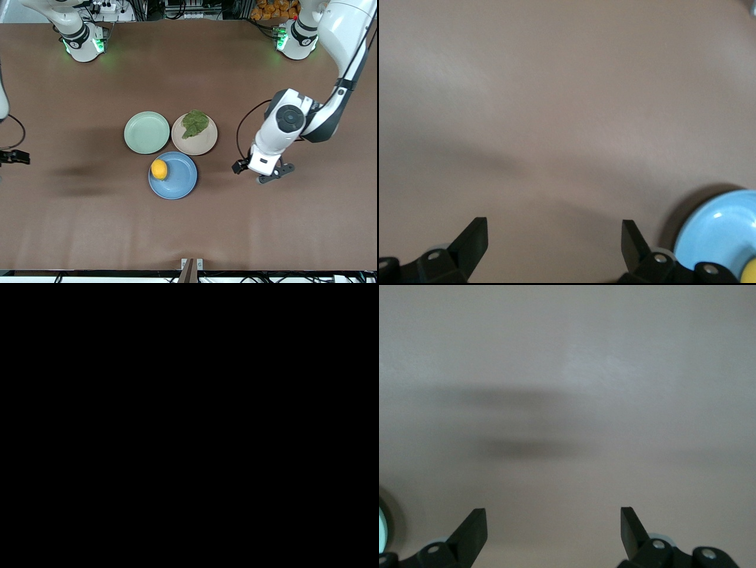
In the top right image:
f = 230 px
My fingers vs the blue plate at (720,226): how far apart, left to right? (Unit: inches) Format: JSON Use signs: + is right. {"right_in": 9.0}
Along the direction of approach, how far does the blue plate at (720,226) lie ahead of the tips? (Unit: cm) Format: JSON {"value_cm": 15.7}
